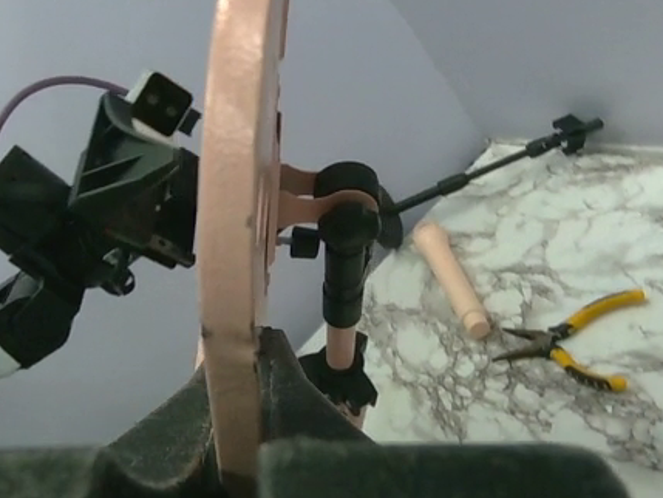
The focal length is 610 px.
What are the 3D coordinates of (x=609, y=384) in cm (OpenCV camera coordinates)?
(25.4, 12.4, 57.1)

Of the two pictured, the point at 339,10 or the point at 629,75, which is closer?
the point at 629,75

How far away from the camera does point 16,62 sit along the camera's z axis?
0.742 metres

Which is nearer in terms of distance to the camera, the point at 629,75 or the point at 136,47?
the point at 629,75

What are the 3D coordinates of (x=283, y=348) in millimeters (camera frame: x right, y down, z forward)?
(-10, 21, 125)

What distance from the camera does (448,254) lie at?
826 millimetres

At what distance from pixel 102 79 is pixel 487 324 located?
582mm

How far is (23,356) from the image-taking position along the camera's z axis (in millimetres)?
484

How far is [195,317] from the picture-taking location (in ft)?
3.005

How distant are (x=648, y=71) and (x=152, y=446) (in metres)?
0.761

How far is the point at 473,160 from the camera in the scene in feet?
3.518

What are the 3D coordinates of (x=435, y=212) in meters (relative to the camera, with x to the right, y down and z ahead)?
(0.162, -0.057, 0.978)

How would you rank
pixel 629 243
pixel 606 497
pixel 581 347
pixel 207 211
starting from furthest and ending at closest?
pixel 629 243, pixel 581 347, pixel 207 211, pixel 606 497

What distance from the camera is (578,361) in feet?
2.042

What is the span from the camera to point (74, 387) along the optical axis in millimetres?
861

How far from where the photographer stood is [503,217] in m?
0.863

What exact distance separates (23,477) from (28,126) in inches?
33.05

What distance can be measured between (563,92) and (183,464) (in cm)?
86.0

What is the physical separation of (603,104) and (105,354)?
760 millimetres

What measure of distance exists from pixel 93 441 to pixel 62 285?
1.712 feet

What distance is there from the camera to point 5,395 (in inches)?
32.28

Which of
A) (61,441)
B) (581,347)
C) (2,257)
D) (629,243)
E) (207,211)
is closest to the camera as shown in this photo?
(207,211)

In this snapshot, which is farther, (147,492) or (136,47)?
(136,47)
